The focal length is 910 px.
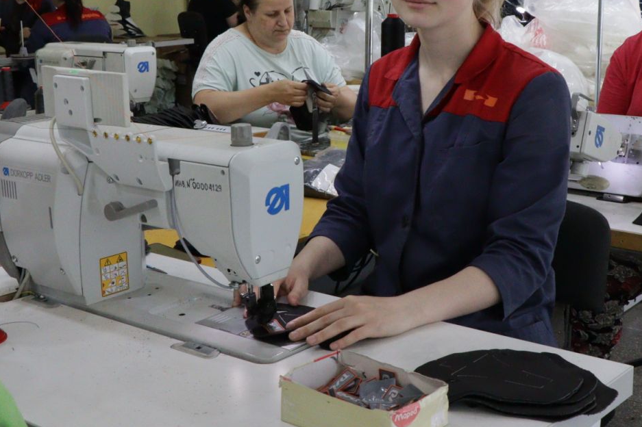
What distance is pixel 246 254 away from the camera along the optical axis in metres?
1.23

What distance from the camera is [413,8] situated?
4.51ft

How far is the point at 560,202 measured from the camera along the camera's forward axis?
4.50 ft

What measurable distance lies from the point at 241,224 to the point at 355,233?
0.40 meters

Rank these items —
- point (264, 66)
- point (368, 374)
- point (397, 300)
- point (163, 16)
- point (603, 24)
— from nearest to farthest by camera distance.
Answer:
point (368, 374) < point (397, 300) < point (264, 66) < point (603, 24) < point (163, 16)

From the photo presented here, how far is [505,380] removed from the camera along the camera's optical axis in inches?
41.8

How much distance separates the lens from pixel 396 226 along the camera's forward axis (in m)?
1.49

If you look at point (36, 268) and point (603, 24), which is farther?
point (603, 24)

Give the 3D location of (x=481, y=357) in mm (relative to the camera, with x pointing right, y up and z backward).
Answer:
(199, -178, -1126)

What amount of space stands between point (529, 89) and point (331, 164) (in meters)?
1.05

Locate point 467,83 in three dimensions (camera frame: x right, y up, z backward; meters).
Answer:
(0.23, 0.21, -1.42)

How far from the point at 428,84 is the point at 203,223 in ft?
1.53

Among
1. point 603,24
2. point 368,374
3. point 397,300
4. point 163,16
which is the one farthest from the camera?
point 163,16

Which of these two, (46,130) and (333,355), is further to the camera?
(46,130)

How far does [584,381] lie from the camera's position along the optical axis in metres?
1.06

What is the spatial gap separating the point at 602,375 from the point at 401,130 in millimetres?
547

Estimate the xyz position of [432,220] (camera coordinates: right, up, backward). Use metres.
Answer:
(0.18, -0.01, -1.44)

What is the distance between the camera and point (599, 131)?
198 cm

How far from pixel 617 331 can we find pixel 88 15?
3.61 meters

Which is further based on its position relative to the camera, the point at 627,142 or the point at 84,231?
the point at 627,142

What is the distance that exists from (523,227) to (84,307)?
675mm

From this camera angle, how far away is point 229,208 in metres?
1.21

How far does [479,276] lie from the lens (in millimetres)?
1323
